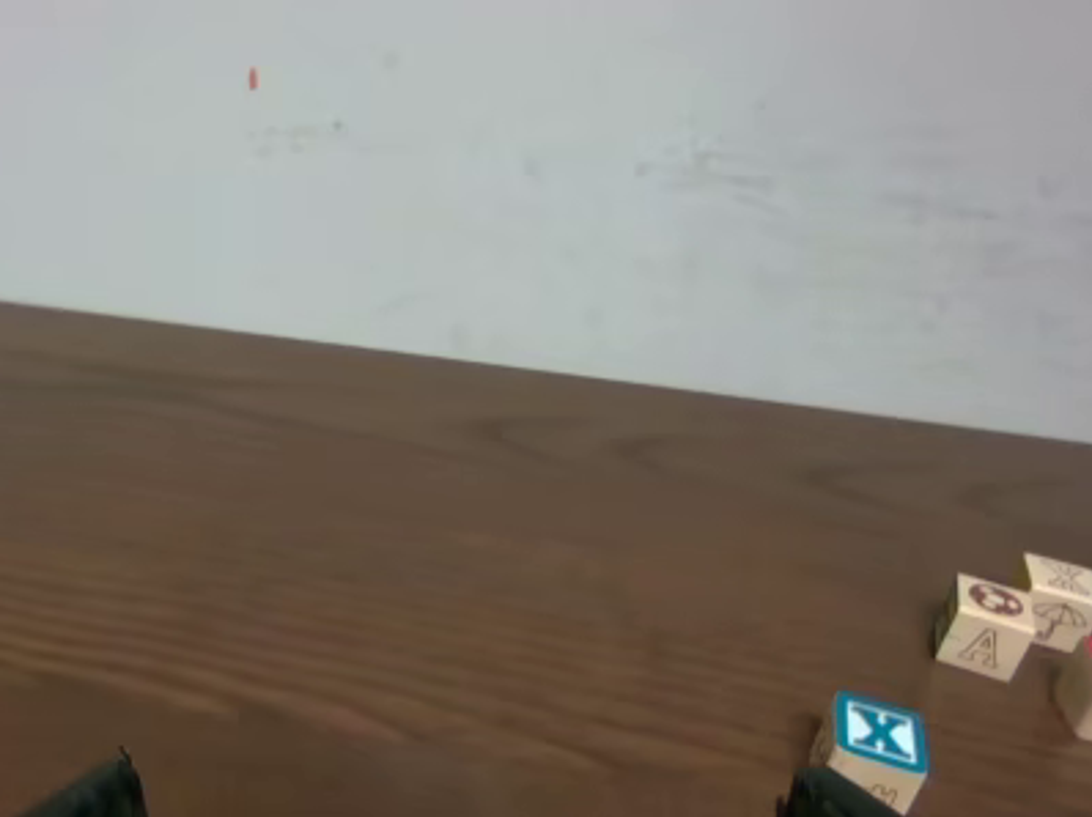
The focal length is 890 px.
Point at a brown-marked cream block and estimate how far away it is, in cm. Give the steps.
Location: (986, 626)
Edges: (971, 671), (998, 587)
Size in pixels = sqrt((998 - 971)^2 + (671 - 587)^2) = 88 px
True size: about 3.8 cm
Depth = focal length * true size / size in pixels = 890 * 3.8 / 88 = 38.4 cm
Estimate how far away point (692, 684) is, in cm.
36.0
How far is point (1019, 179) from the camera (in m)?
0.523
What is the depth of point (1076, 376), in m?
0.577
